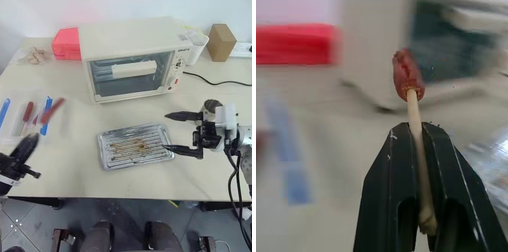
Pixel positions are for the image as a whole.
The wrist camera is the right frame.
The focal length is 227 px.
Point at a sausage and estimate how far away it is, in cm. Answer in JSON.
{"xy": [407, 76], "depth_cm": 13.5}
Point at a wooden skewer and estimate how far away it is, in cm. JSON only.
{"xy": [416, 144], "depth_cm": 8.4}
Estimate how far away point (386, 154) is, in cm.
7.3
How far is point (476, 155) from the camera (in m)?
0.279
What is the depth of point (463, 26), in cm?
29.7
